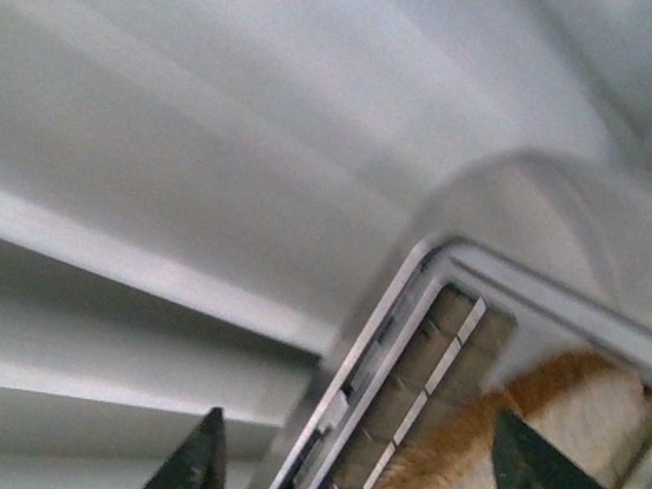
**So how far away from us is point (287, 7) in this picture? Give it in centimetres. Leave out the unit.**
27.8

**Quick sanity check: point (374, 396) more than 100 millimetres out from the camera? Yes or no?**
Yes

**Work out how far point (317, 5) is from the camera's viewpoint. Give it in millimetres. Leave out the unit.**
278

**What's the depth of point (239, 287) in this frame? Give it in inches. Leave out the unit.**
12.1

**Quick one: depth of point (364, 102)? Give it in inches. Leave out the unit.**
13.0

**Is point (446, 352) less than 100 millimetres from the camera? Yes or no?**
No

